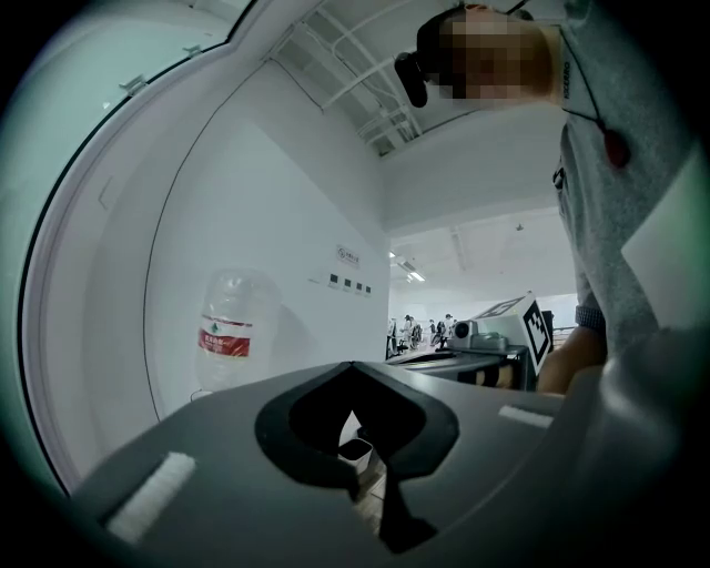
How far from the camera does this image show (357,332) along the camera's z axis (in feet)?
3.984

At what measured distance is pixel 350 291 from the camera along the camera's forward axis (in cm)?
119.2

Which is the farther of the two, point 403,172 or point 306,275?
point 403,172

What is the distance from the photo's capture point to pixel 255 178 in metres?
0.695

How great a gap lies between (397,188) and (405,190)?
0.112 m

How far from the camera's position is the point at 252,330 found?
0.443 meters

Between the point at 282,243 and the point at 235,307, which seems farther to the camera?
the point at 282,243

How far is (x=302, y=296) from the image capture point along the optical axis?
0.882 meters

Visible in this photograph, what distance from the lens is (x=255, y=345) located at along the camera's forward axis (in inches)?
17.55

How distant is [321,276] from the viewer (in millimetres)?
998

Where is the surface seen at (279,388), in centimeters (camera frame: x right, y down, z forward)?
(-3.6, 5.0, 6.9)

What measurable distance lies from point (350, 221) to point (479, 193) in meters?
1.229

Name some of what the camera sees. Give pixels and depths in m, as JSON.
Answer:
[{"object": "bottle", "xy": [227, 328], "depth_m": 0.400}]

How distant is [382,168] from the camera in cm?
193.4

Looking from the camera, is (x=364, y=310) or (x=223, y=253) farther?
(x=364, y=310)

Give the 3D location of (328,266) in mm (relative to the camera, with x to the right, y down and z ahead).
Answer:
(-163, -116, 1054)

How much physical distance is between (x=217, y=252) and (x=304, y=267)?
1.460 feet

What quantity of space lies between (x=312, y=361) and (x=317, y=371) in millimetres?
905
